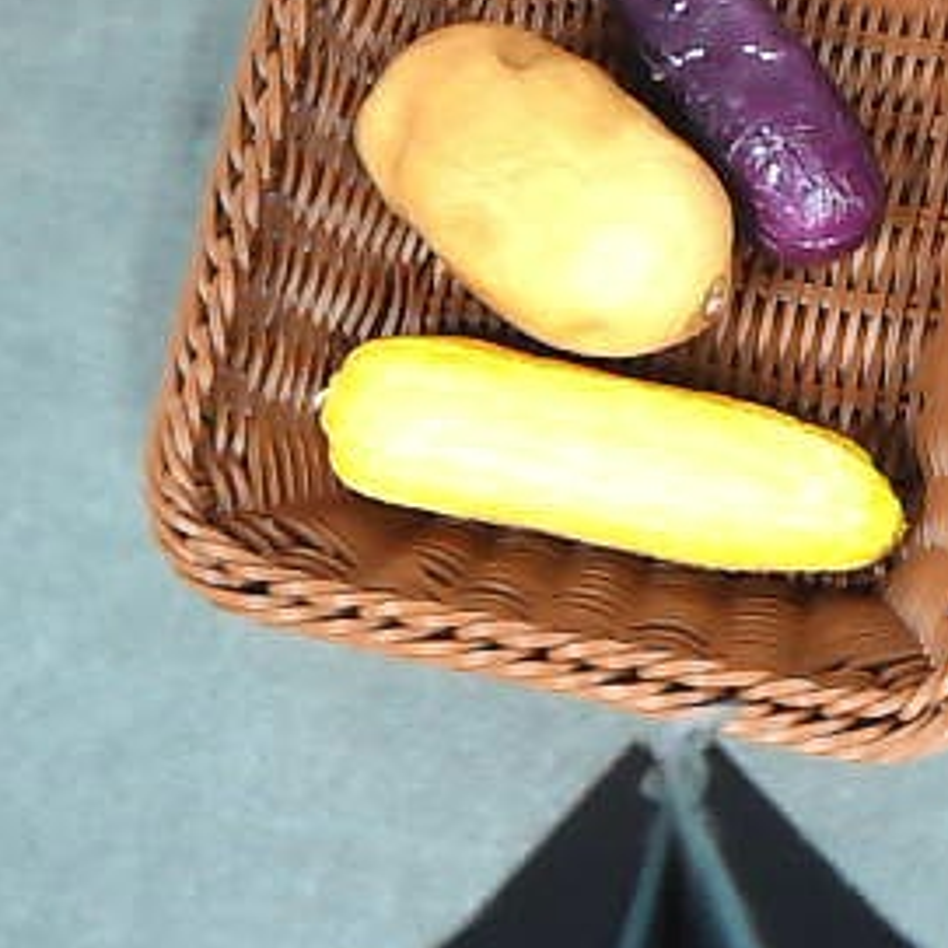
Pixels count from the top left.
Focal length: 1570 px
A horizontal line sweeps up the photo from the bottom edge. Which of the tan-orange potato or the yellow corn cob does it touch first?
the yellow corn cob
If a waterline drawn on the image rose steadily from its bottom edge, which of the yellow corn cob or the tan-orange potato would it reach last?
the tan-orange potato
